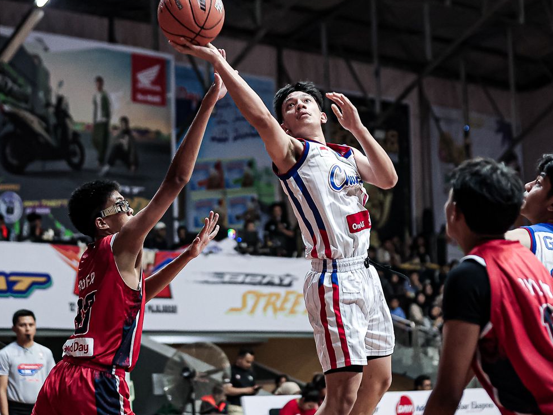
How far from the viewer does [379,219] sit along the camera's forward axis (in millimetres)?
23195

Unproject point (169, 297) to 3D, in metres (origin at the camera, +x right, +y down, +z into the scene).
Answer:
(-1.85, 1.57, 14.40)

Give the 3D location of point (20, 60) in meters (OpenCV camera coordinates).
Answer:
(-5.33, -3.07, 17.35)

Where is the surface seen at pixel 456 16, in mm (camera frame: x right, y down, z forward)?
(5092, -5420, 23216)

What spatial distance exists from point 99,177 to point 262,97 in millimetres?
5529

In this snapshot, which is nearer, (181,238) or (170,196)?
(170,196)

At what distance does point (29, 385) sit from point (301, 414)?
8.98 ft

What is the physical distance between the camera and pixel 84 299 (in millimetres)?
4144

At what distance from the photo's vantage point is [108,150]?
1846 centimetres

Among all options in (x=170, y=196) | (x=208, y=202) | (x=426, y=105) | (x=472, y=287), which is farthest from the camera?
(x=426, y=105)

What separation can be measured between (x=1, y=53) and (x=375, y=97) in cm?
1125

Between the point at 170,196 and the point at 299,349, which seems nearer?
the point at 170,196

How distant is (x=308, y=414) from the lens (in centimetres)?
836

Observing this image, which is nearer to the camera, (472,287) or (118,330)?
(472,287)

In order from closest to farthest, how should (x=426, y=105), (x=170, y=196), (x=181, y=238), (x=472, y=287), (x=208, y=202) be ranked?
1. (x=472, y=287)
2. (x=170, y=196)
3. (x=181, y=238)
4. (x=208, y=202)
5. (x=426, y=105)

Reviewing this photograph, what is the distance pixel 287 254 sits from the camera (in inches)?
657

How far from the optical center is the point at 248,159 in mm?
20753

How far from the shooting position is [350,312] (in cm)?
456

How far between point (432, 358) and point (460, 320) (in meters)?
13.4

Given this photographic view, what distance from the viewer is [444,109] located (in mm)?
25549

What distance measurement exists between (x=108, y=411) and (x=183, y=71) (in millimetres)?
17171

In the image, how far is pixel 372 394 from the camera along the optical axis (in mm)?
4634

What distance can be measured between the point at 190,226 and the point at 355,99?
680 centimetres
